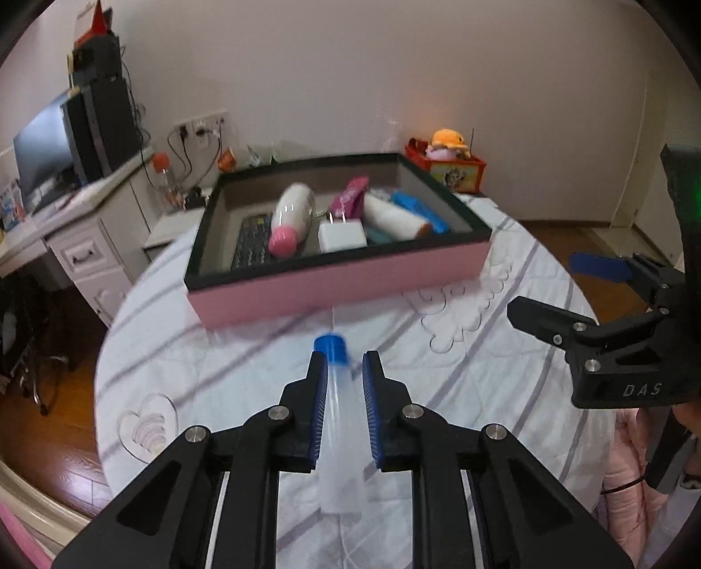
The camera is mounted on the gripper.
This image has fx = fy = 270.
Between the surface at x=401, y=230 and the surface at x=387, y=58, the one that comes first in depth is the surface at x=401, y=230.
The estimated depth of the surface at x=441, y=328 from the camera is 225 millimeters.
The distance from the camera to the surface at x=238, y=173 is 347 millimeters.
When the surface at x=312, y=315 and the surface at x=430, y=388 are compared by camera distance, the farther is the surface at x=312, y=315.
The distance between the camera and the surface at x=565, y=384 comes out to 172 millimeters.
